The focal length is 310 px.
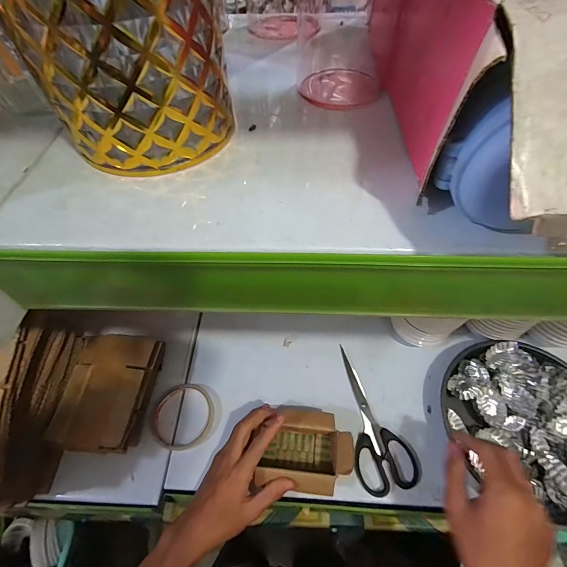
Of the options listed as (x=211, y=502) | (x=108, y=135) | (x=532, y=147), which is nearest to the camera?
(x=532, y=147)

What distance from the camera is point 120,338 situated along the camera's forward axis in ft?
1.451

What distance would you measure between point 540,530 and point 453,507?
6.6cm

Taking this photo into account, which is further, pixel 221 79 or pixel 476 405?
pixel 476 405

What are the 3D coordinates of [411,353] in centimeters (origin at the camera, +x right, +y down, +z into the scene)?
(20.1, 11.0, 48.7)

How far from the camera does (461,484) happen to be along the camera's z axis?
0.303 metres

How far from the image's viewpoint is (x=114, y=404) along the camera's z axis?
0.397m

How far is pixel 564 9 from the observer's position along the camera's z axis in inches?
3.79

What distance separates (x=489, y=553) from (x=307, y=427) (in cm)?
19.8

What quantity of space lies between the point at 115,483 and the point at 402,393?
0.406 meters

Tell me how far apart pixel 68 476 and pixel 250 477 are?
257 mm

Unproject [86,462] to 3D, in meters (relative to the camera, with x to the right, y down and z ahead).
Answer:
(-0.264, 0.240, 0.414)

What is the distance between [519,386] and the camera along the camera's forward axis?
0.420m

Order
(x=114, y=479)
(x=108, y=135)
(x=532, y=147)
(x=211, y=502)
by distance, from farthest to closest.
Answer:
1. (x=114, y=479)
2. (x=211, y=502)
3. (x=108, y=135)
4. (x=532, y=147)

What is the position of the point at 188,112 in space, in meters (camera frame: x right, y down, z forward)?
(-0.050, -0.089, 0.160)

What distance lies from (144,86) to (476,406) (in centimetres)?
49.6

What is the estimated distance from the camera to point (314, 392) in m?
0.459

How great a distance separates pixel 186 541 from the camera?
331mm

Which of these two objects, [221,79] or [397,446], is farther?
[397,446]

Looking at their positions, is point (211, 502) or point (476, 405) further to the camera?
point (476, 405)

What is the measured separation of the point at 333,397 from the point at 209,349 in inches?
8.04

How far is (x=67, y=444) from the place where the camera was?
37.4 cm

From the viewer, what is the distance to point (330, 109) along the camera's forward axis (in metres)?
0.219
